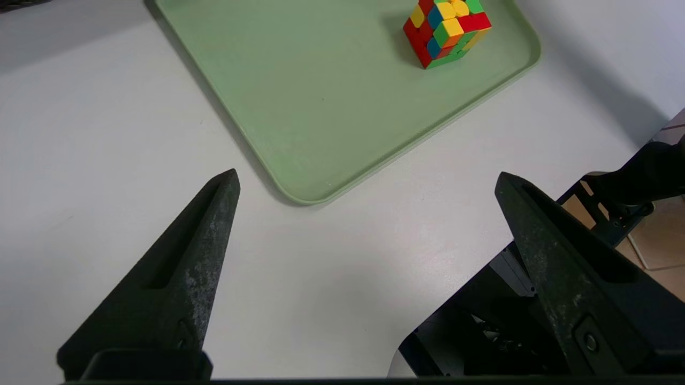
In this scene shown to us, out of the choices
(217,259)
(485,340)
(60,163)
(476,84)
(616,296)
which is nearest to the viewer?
(616,296)

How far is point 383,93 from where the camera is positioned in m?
0.358

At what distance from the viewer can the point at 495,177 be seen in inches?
14.75

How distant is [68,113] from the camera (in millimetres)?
276

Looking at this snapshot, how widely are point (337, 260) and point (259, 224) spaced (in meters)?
0.075

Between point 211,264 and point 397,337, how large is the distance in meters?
0.252

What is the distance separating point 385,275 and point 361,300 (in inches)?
1.24

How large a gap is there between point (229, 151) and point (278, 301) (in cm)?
13.7

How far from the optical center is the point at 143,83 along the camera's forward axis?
29.7 cm

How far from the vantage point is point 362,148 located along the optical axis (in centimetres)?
33.7

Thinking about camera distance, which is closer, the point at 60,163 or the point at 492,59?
the point at 60,163

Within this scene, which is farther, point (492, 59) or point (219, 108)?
point (492, 59)

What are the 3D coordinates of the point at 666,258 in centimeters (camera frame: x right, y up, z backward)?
(142.0, -28.0, -149.7)

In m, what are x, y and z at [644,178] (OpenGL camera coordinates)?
(0.434, 0.024, -0.490)

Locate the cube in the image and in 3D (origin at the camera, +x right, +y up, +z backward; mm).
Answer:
[446,32], at (100, 156, -330)

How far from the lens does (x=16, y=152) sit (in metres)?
0.260

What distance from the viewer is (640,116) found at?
463 mm

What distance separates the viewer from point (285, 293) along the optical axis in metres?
0.289
